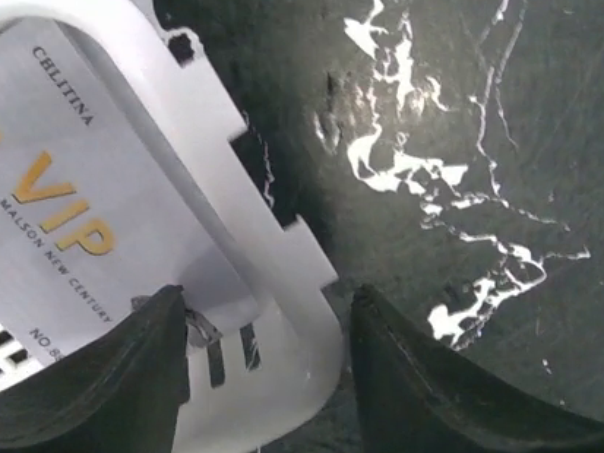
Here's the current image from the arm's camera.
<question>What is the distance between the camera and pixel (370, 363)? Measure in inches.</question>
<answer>~4.3 in</answer>
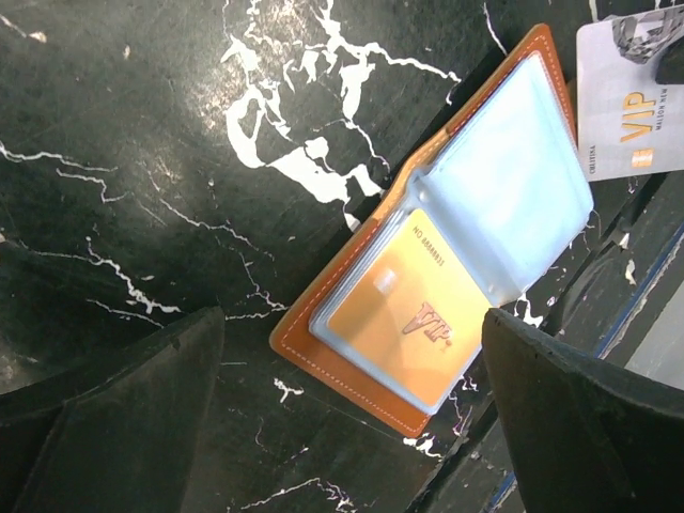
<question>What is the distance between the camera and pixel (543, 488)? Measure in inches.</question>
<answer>~3.9 in</answer>
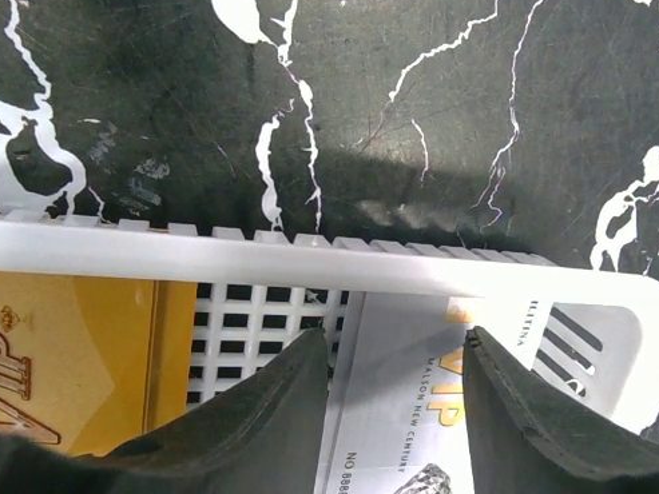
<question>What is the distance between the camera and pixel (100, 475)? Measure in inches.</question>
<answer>~1.7 in</answer>
